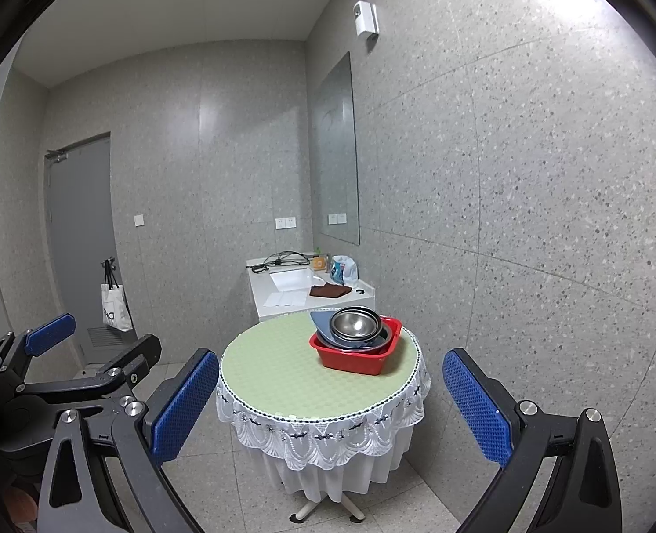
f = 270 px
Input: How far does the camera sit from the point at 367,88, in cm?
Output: 110.6 centimetres
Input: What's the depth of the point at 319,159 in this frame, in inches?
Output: 74.9 inches
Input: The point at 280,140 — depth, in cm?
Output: 201.4 centimetres
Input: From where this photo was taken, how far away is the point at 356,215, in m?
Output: 1.446 metres
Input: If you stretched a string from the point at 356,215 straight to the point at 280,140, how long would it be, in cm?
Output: 108.5 centimetres
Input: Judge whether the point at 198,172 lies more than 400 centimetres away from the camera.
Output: nope
